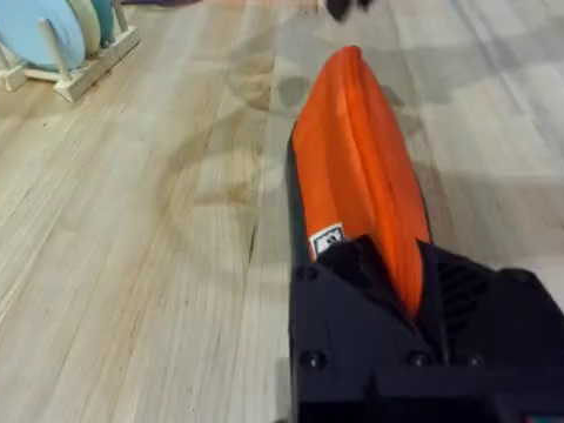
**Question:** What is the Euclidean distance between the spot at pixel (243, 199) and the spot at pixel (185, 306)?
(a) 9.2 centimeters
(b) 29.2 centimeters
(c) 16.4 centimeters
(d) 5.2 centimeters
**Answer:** (a)

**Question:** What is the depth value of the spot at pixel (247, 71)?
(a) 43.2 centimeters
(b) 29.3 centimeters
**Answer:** (a)

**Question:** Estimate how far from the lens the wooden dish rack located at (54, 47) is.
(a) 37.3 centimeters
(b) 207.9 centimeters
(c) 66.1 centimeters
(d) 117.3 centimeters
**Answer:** (a)

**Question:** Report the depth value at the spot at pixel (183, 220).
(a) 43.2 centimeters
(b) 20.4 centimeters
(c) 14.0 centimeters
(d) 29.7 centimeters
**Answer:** (d)

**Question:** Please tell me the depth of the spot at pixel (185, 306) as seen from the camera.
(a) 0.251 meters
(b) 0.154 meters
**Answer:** (a)

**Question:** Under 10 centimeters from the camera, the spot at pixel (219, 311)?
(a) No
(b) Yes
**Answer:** (a)

